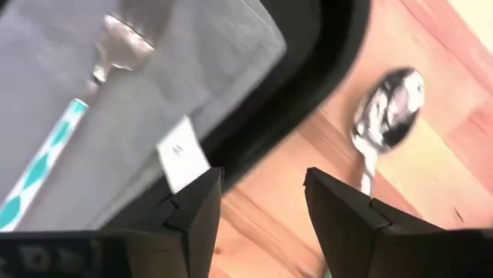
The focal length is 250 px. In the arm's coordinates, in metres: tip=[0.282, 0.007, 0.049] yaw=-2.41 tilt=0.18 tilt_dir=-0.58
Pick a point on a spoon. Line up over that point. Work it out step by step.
Spoon: at (382, 100)
Spot straight below the gripper: (264, 157)
Error right in the image ≈ 0.072 m
Error up in the image ≈ 0.034 m
Image right, in the arm's axes = (cos(yaw), sin(yaw)) = (cos(-2.41), sin(-2.41)) = (-0.744, -0.668)
Image up, in the arm's axes = (-sin(yaw), cos(yaw)) = (0.668, -0.744)
Move = error right × image right + error up × image up = 0.072 × (-0.744, -0.668) + 0.034 × (0.668, -0.744) = (-0.031, -0.073) m
Target = tip + move = (0.282, 0.007) + (-0.031, -0.073) = (0.251, -0.066) m
Length of the move = √((-0.031)² + (-0.073)²) = 0.079 m
Lined up before moving (within 0.02 m)? 0.079 ≥ 0.02, so no
